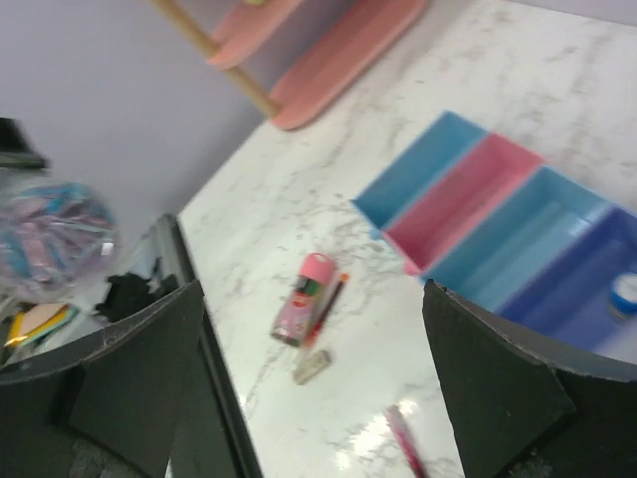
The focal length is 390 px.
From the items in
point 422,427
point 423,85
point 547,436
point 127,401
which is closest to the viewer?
point 547,436

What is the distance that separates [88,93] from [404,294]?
696 mm

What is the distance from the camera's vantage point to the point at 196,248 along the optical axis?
2.651ft

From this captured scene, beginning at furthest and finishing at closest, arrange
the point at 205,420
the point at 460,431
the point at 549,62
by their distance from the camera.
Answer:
1. the point at 205,420
2. the point at 549,62
3. the point at 460,431

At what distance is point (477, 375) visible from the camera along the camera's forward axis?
3.95 inches

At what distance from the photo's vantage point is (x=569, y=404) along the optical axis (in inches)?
2.49

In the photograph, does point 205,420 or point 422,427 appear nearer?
point 422,427

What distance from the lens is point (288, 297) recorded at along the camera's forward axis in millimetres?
597

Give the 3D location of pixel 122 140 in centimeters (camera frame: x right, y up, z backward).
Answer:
(-40.9, 20.9, -81.5)

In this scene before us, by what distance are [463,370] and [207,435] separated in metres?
0.561

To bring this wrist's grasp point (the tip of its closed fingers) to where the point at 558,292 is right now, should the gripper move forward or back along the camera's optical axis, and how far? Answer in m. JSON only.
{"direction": "forward", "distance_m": 0.230}

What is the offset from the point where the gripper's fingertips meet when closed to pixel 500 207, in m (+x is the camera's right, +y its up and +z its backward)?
(0.187, 0.053, -0.242)

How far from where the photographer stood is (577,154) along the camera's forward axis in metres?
0.432

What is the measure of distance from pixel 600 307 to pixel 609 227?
0.074 m

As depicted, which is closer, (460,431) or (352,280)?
(460,431)

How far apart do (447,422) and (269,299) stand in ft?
1.053

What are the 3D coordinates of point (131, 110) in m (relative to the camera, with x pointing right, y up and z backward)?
(-0.377, 0.265, -0.788)

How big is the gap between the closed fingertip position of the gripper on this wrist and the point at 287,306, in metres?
0.389

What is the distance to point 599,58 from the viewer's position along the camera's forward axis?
465mm

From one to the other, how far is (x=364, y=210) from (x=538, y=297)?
233 millimetres

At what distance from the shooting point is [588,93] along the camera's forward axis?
45.5cm

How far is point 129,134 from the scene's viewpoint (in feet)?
2.675

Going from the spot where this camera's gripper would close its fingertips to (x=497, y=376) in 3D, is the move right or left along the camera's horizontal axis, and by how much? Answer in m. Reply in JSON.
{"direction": "right", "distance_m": 0.043}

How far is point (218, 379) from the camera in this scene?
608 mm

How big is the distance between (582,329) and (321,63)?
2.115ft

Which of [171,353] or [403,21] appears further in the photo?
[403,21]

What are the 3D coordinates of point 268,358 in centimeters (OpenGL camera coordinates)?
(-7.1, -17.3, -56.9)
